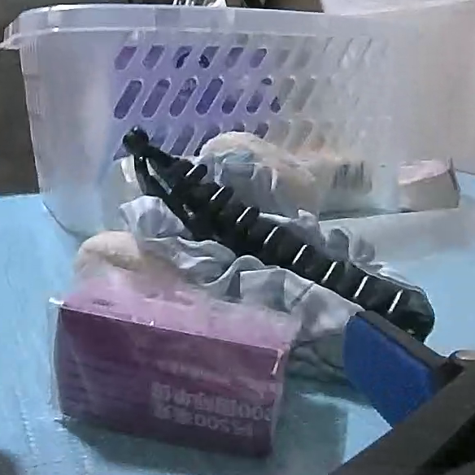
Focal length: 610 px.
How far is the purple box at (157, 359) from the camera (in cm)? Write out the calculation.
Real size ≈ 5.4 cm
Edges: (55, 336), (283, 388)
Apparent size = √((283 − 55)² + (388 − 336)²) = 234 px
Distance from the camera = focal length × real size / apparent size = 610 × 5.4 / 234 = 14.1 cm
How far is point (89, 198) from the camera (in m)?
0.336
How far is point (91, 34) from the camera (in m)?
0.306
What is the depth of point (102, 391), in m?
0.137
